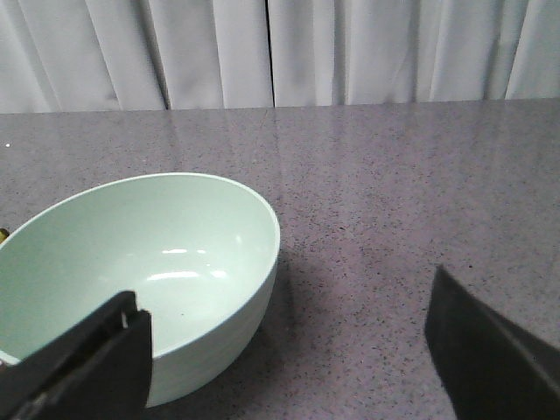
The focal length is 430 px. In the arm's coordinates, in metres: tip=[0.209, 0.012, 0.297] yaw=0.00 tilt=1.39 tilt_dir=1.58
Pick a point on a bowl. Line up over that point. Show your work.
Bowl: at (189, 241)
Where the gripper would land: below the image
Error right in the image ≈ -0.097 m
Error up in the image ≈ 0.233 m
Image right, in the arm's axes = (cos(yaw), sin(yaw)) = (cos(0.00), sin(0.00)) = (1.000, 0.000)
Image up, in the arm's axes = (-sin(yaw), cos(yaw)) = (0.000, 1.000)
Move = error right × image right + error up × image up = -0.097 × (1.000, 0.000) + 0.233 × (0.000, 1.000) = (-0.097, 0.233) m
Target = tip + move = (0.209, 0.012) + (-0.097, 0.233) = (0.112, 0.245) m
Length of the move = √((-0.097)² + 0.233²) = 0.252 m
Already lined up (within 0.02 m)? 0.252 ≥ 0.02, so no
